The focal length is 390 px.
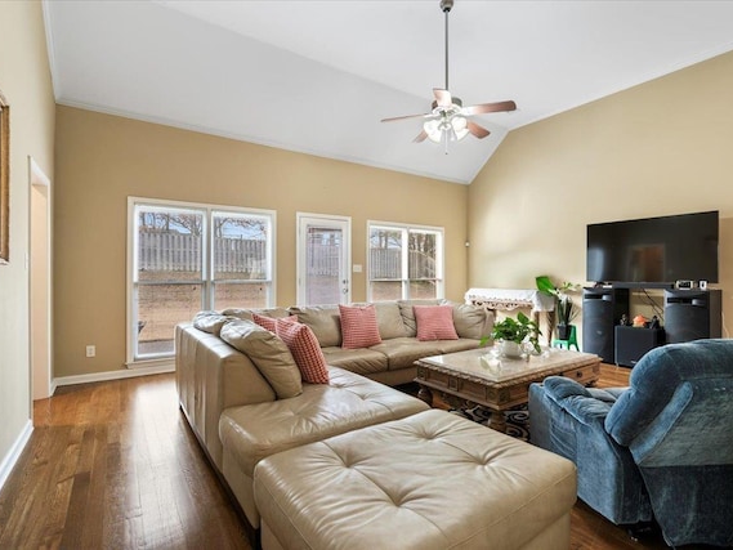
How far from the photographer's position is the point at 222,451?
206cm

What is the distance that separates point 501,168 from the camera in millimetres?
6811

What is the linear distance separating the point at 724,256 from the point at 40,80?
7.03 meters

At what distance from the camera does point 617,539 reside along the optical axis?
1.69 metres

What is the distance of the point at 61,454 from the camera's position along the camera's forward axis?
8.34 ft

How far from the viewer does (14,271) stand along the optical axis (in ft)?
8.50

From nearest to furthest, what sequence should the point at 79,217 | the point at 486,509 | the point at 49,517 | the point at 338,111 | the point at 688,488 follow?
1. the point at 486,509
2. the point at 688,488
3. the point at 49,517
4. the point at 79,217
5. the point at 338,111

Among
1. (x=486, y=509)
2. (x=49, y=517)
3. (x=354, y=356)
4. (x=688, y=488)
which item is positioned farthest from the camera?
(x=354, y=356)

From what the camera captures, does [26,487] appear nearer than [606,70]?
Yes

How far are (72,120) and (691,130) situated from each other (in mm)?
7003

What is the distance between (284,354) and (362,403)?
51 centimetres

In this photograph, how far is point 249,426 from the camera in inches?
69.9

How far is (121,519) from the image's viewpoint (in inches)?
73.4

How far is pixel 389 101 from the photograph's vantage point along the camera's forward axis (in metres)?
5.34

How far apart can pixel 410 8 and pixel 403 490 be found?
12.9 feet

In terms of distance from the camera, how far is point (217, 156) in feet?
16.4

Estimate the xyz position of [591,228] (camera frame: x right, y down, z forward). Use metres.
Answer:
(3.11, -0.64, 5.28)

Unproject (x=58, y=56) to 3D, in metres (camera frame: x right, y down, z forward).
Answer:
(-2.96, -2.11, 3.80)

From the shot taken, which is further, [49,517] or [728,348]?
[49,517]

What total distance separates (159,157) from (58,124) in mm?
945

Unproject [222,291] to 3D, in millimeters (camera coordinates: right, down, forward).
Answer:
(-1877, 218, 5106)

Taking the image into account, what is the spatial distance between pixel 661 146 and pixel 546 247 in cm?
196
